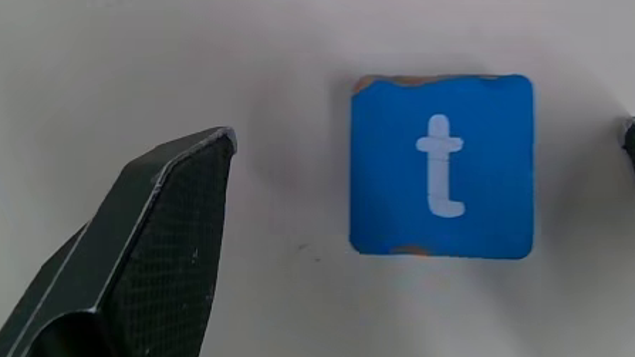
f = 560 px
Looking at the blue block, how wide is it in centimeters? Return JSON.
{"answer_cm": 3.1}
